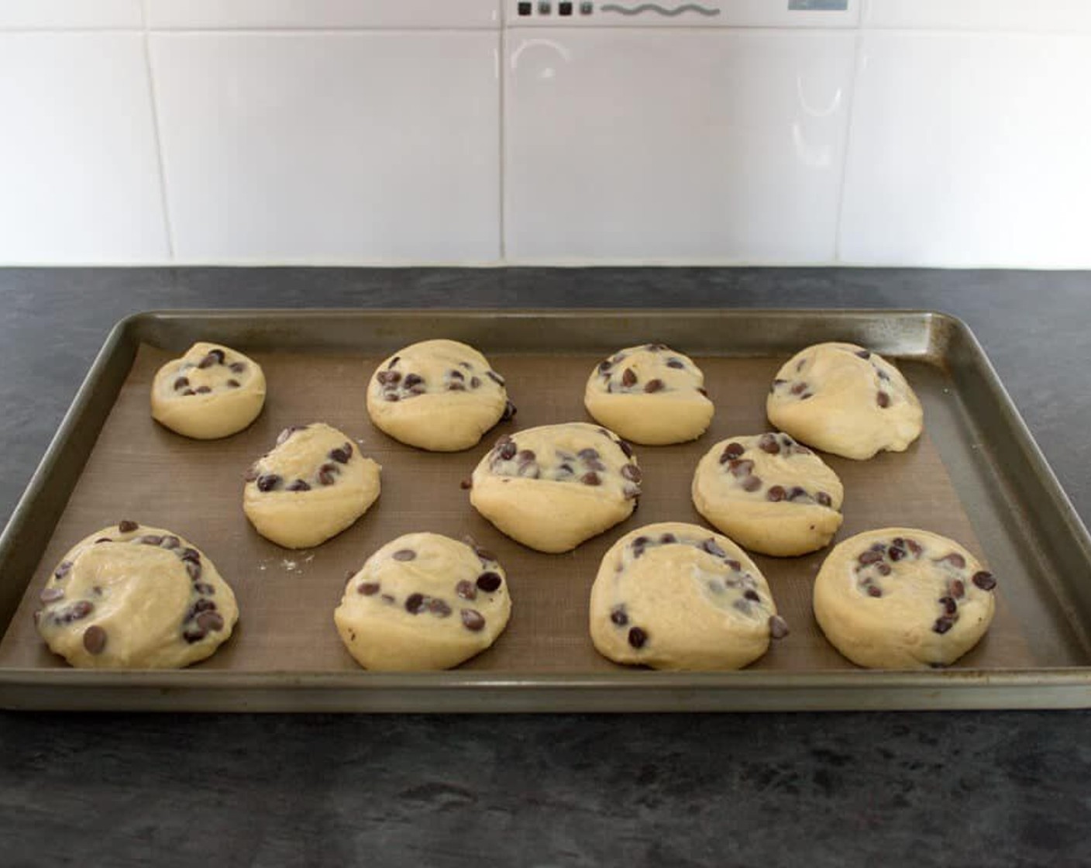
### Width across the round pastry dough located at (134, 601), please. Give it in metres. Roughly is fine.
0.09 m.

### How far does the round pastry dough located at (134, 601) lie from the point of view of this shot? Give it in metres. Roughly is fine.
0.80 m.

